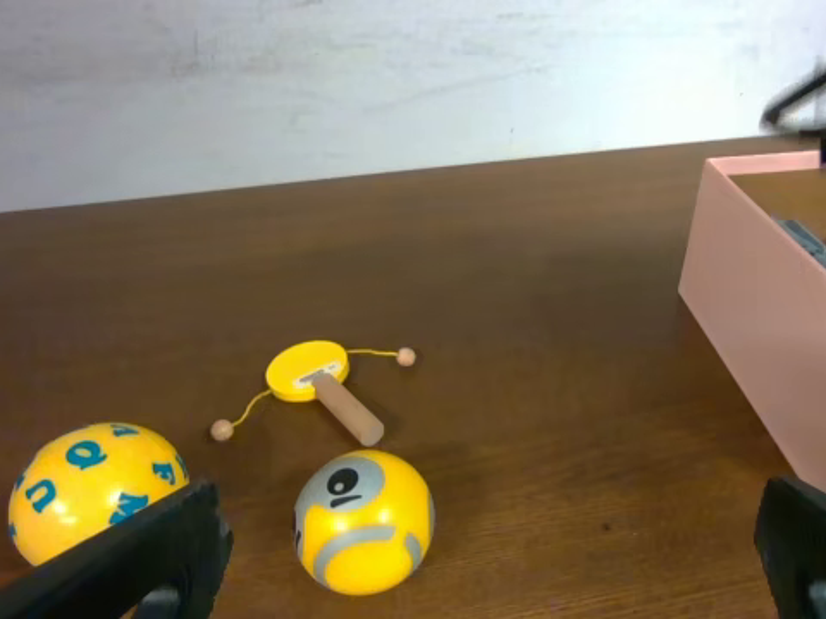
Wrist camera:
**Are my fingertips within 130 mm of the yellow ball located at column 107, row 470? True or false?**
False.

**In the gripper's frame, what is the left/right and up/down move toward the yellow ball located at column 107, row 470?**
157 mm left, 84 mm down.

